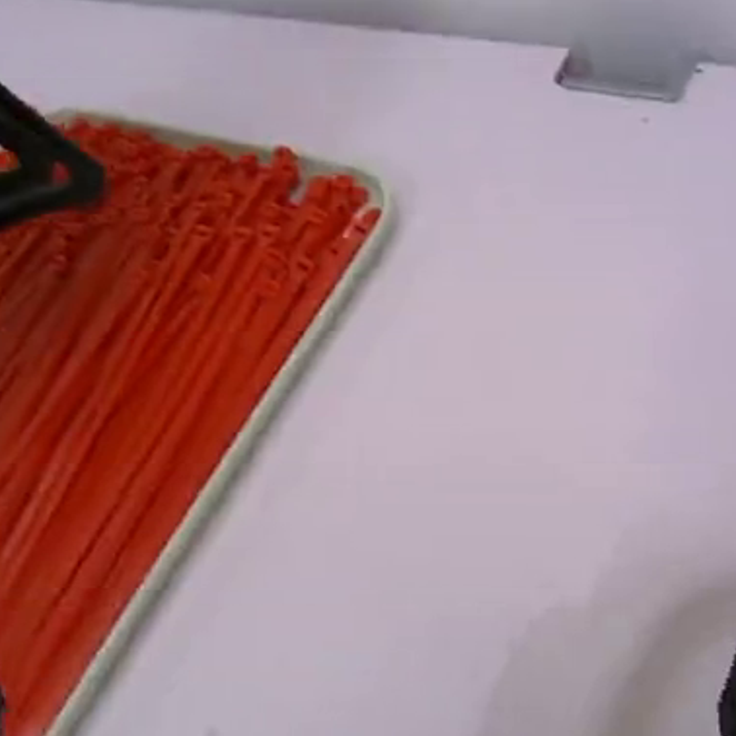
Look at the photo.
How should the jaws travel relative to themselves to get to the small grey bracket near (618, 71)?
Right 5.2 inches, up 2.3 inches, forward 14.2 inches

